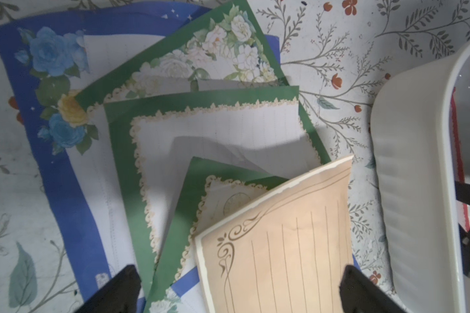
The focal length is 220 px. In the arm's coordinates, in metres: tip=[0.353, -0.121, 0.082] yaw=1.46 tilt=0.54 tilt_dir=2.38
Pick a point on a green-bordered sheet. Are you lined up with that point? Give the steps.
Green-bordered sheet: pixel (220, 187)
Spot straight below the gripper: (218, 239)
Gap right in the picture ≈ 0.003 m
Gap up in the picture ≈ 0.027 m
Picture right, in the arm's axes = (cos(yaw), sin(yaw)) = (cos(1.46), sin(1.46)) = (0.111, 0.994)
Picture up, in the arm's axes = (-sin(yaw), cos(yaw)) = (-0.994, 0.111)
Move = gap right × picture right + gap up × picture up = 0.003 × (0.111, 0.994) + 0.027 × (-0.994, 0.111) = (-0.027, 0.006) m
Target = tip + move = (0.353, -0.121) + (-0.027, 0.006) = (0.326, -0.115) m
Length of the move = √((-0.027)² + 0.006²) = 0.028 m
Lined up (within 0.02 m)? 0.028 ≥ 0.02, so no
